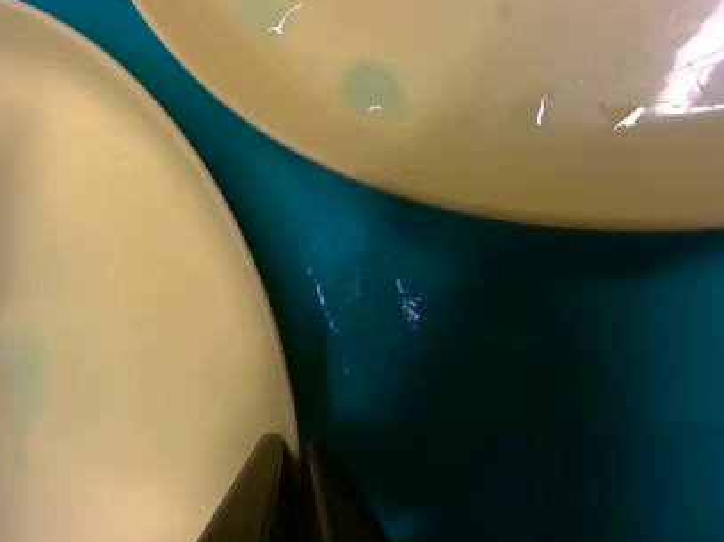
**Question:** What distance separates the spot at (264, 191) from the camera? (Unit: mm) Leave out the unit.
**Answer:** 111

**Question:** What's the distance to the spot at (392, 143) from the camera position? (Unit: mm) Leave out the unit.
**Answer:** 98

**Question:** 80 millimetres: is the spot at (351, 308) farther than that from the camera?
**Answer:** Yes.

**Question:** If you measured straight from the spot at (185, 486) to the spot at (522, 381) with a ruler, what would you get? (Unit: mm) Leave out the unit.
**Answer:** 68

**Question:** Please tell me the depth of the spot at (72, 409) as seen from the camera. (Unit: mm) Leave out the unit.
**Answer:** 118

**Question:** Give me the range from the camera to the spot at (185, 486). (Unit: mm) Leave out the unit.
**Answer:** 113

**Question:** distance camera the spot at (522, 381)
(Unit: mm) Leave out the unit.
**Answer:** 103

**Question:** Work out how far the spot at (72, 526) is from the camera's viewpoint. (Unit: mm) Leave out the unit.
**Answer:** 120

